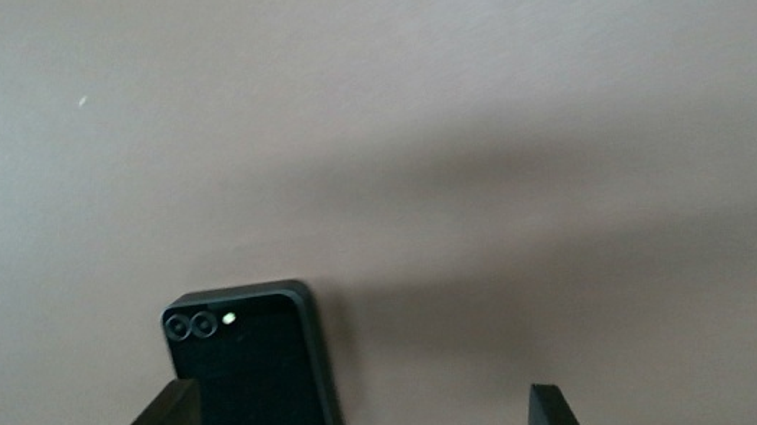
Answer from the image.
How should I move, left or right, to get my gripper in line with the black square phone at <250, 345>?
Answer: Left
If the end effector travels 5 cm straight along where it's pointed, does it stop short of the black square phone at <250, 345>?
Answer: Yes
